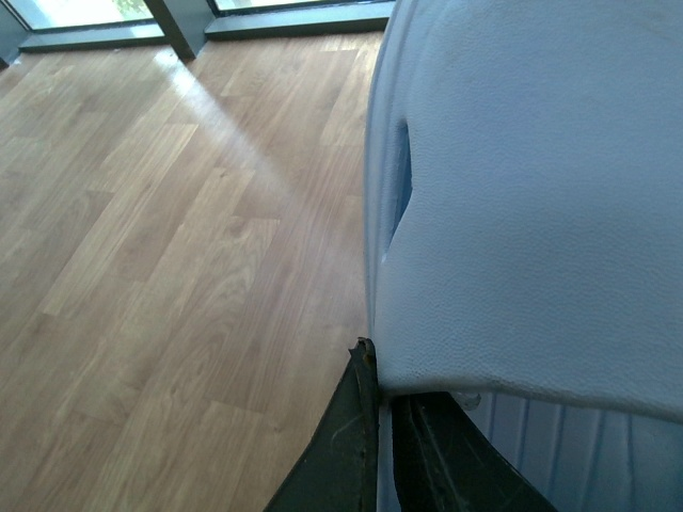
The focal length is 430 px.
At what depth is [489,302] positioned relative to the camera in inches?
2.70

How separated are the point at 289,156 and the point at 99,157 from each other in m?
0.57

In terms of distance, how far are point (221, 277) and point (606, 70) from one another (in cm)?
76.8

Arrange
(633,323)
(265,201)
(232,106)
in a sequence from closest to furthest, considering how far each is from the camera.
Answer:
1. (633,323)
2. (265,201)
3. (232,106)

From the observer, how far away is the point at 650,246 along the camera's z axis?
0.204 ft

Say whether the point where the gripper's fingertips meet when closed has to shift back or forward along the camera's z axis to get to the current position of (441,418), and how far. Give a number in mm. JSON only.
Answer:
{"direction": "back", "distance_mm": 33}

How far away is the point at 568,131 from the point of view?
0.07 meters

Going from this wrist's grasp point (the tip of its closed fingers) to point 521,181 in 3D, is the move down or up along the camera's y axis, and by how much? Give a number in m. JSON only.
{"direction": "up", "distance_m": 0.035}

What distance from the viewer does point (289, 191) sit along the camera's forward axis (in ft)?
2.85

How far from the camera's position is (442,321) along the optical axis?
0.07 m

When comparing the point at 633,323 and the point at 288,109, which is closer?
the point at 633,323

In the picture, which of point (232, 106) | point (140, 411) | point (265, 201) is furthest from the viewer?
point (232, 106)

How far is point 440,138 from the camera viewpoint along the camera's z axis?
0.08 meters

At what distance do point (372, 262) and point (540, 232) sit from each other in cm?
4.0

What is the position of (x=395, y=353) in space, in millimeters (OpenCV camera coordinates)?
(10, 17, 77)

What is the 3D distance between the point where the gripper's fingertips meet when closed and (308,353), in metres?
0.57

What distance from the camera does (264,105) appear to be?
1.07 meters

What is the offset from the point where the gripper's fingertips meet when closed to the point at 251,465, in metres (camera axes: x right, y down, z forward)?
(-0.133, 0.261, 0.485)

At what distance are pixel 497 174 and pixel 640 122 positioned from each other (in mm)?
23

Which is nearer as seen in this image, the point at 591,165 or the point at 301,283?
the point at 591,165

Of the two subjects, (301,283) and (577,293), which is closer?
(577,293)

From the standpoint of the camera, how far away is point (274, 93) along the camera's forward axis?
3.597 ft

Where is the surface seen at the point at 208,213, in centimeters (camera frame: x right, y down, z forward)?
(-27.9, -10.1, 89.6)

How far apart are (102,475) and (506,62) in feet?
2.54

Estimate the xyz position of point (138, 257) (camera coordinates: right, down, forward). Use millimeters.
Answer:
(-421, -8, 880)

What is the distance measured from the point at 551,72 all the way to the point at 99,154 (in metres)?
1.29

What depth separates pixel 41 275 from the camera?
36.46 inches
